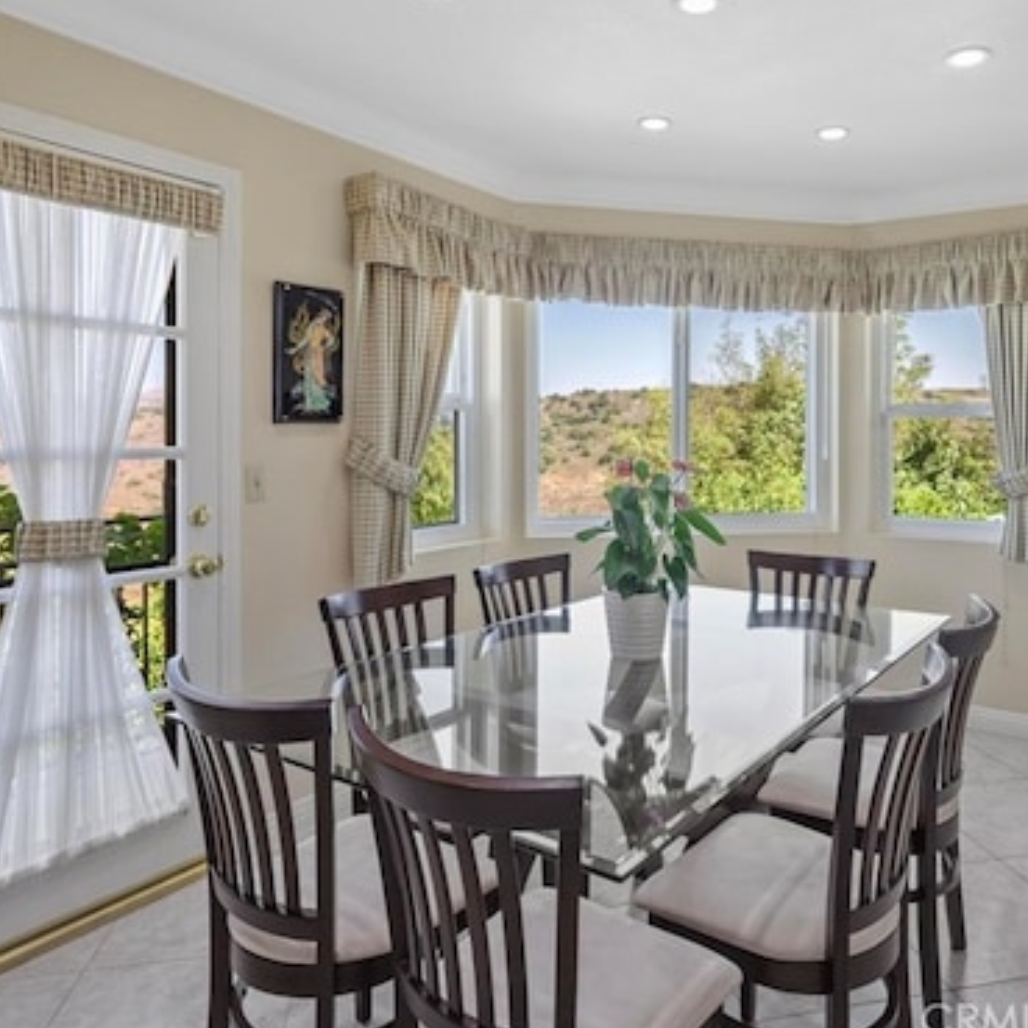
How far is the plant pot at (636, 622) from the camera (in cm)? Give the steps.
Endpoints: (635, 593), (635, 661)
Physical size ≈ 18.6 cm
Size in the image = 661 - 593 = 68 px
Focal length ≈ 860 px
Depth = focal length · physical size / size in the image = 860 · 18.6 / 68 = 235.2 cm
